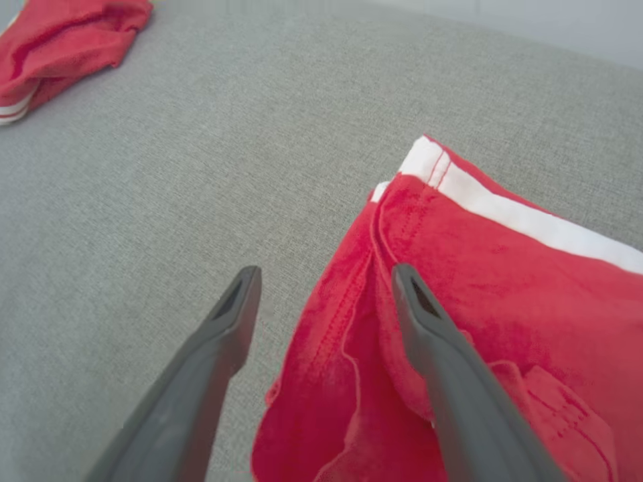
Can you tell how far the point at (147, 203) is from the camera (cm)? 23.7 cm.
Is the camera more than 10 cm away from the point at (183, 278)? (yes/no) Yes.
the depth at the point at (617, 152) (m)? 0.188 m.
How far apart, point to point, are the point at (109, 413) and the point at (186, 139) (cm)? 19.1 cm.
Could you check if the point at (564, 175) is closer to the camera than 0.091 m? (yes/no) No.
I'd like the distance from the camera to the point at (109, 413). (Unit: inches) 7.3 in.
